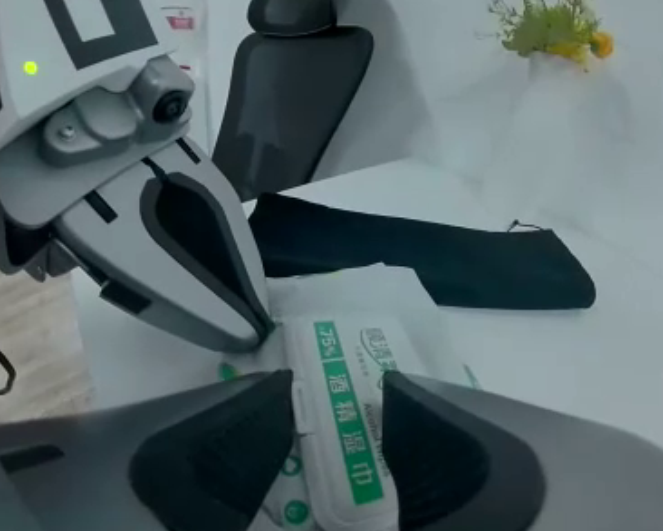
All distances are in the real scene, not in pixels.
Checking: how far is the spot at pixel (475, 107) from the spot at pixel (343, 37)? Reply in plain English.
~0.26 m
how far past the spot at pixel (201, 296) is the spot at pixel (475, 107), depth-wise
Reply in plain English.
Roughly 0.27 m farther from the camera.
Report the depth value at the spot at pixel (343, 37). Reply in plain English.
Depth: 0.38 m.
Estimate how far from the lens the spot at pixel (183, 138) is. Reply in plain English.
It's 0.12 m away.
